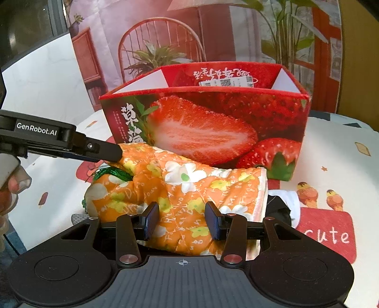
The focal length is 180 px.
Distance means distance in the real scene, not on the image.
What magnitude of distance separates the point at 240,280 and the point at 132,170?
0.442 ft

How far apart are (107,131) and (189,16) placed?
19.19 inches

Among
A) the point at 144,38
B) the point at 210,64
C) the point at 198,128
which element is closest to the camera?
the point at 198,128

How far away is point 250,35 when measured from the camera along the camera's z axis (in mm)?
430

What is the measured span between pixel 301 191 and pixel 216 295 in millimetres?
227

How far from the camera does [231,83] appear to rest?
1.201 feet

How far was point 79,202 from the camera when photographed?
0.259 metres

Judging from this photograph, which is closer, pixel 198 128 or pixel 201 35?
pixel 198 128

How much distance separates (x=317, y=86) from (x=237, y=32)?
1.070 ft

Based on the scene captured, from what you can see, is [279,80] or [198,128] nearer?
[198,128]

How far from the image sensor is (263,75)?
12.69 inches

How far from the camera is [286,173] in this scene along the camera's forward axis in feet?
0.699

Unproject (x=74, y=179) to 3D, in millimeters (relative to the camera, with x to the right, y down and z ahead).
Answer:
(-217, 30, 311)

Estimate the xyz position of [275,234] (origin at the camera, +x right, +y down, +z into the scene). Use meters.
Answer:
(0.043, 0.032, 0.068)

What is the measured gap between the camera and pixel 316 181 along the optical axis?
0.681ft

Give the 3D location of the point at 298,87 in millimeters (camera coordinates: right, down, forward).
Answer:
(151, -101, 175)

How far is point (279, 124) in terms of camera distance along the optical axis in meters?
0.176

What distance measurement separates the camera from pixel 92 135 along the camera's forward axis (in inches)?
18.01

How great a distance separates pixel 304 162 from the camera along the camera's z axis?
0.797ft

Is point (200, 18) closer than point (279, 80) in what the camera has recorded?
No

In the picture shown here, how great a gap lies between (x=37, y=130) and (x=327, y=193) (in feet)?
1.104

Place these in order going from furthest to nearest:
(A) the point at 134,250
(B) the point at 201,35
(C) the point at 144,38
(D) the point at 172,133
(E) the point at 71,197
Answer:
(C) the point at 144,38
(B) the point at 201,35
(E) the point at 71,197
(D) the point at 172,133
(A) the point at 134,250

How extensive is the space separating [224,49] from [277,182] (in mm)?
509
